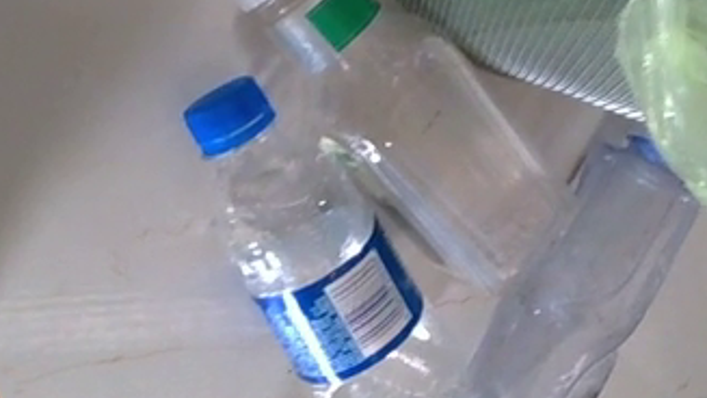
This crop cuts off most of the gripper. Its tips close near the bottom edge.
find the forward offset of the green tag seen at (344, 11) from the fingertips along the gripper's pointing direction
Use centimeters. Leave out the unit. 22.1
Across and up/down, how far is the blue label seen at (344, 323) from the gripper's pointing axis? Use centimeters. 2.5 left, 14.3 down
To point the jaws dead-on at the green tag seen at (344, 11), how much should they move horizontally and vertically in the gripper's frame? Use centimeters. 2.5 left, 4.2 down
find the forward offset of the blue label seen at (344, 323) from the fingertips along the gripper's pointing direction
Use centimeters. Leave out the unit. 17.0
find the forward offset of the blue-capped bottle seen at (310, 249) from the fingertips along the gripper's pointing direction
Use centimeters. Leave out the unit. 18.2
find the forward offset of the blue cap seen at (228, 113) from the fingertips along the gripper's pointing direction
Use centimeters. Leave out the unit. 20.0
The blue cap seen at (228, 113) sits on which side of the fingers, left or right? left
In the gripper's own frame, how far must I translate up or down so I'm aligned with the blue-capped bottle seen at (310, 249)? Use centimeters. 12.0 down
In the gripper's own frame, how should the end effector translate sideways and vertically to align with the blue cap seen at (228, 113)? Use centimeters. 6.7 left, 7.3 down
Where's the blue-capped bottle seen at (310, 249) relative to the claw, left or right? left
